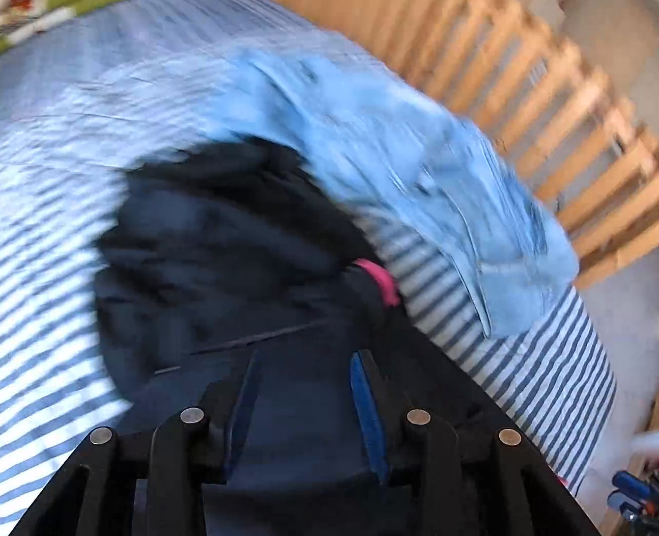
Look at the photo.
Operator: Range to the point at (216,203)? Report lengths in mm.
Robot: 235 millimeters
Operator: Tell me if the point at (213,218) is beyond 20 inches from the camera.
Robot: no
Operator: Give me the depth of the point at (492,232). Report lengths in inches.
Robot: 12.7 inches
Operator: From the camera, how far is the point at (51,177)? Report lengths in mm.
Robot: 259 millimeters
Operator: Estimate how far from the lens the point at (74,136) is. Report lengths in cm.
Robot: 29.1 centimeters
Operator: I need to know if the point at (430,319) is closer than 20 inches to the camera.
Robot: yes
